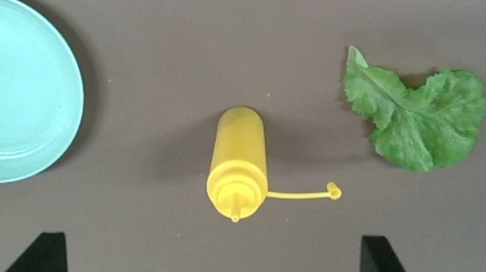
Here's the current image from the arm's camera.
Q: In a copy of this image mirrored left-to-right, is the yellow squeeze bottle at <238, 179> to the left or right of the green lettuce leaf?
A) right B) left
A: A
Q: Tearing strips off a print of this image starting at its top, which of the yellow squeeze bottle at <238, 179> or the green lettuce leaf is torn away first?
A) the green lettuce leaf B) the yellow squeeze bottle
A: A
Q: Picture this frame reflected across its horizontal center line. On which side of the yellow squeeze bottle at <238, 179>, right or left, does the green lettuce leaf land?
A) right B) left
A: A
